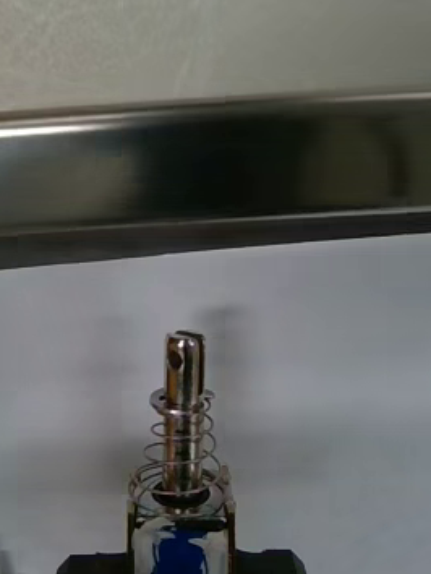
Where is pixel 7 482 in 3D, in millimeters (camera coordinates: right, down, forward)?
(-37, 34, 111)

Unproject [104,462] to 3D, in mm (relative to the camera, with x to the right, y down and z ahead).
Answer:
(-19, 31, 111)

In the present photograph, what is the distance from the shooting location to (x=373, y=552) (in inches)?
4.87

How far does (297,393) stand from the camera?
0.11 meters

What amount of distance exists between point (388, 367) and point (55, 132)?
6.9cm

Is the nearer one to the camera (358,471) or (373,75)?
(373,75)

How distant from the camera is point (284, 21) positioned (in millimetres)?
87

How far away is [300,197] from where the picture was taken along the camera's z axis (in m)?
0.07

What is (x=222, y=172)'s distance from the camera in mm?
66

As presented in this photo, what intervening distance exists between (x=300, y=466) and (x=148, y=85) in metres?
0.07

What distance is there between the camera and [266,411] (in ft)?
0.36

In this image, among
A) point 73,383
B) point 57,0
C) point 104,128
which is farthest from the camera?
point 73,383

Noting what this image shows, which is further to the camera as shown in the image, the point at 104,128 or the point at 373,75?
the point at 373,75

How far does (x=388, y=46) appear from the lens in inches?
3.53

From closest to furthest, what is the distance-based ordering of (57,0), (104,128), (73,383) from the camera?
(104,128) < (57,0) < (73,383)

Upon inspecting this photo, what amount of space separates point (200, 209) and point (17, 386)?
2.10 inches

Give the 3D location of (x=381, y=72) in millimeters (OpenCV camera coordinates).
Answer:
(24, -31, 91)

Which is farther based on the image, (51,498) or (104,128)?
(51,498)

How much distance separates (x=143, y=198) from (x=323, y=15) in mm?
41

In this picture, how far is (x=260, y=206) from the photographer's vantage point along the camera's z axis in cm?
6.8

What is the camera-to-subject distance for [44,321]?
99mm

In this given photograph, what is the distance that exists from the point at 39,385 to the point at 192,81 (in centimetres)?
5.4

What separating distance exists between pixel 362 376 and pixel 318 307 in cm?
1.5
